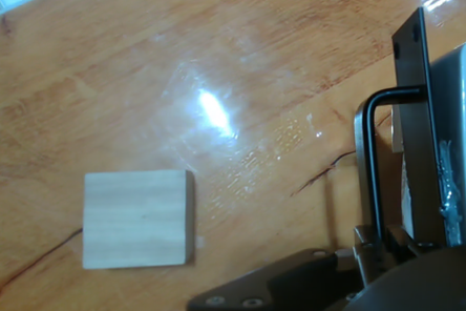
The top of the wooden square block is 5.9 cm above the table.
